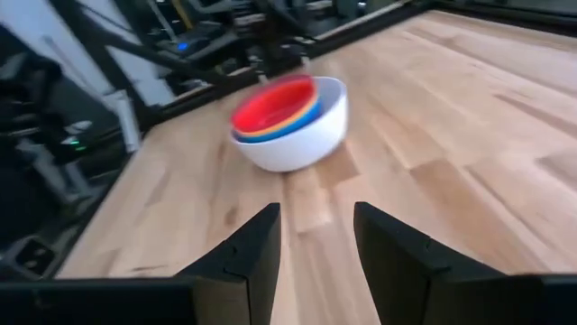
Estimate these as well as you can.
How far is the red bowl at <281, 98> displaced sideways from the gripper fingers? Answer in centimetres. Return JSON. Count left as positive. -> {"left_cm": 2.6}
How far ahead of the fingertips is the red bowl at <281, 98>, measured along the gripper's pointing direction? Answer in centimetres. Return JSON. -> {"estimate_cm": 33.6}
